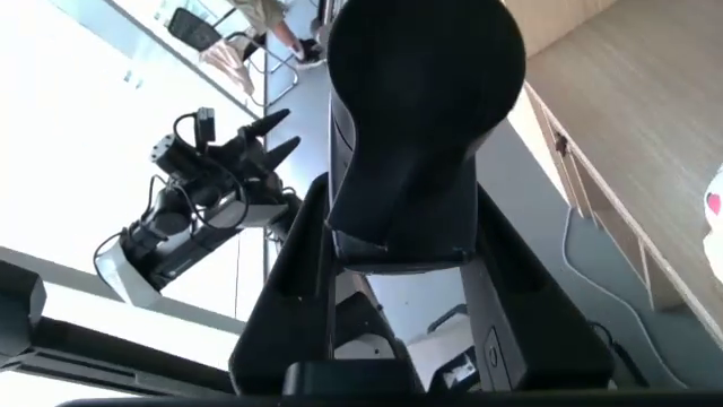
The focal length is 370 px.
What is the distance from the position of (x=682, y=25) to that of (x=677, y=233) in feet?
1.160

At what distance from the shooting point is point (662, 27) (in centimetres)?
57.6

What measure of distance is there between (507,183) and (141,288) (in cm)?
124.9

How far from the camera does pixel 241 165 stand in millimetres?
579

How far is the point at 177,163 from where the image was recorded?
1.794 feet

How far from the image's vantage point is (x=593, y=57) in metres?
0.632

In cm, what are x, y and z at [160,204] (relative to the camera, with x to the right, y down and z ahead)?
(-31.6, 0.5, 58.2)

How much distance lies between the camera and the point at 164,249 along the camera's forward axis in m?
0.632

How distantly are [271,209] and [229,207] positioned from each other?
0.239ft

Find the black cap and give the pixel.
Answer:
(425, 124)

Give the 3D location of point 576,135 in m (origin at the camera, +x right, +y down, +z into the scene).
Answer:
(0.356, -0.107, 0.584)

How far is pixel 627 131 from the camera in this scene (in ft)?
1.760

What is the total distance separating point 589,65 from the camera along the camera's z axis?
0.630 meters

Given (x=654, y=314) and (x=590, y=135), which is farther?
(x=654, y=314)

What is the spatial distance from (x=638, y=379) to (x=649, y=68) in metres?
0.783

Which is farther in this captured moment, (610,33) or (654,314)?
(654,314)

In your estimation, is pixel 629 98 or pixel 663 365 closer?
pixel 629 98

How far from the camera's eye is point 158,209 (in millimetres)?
582
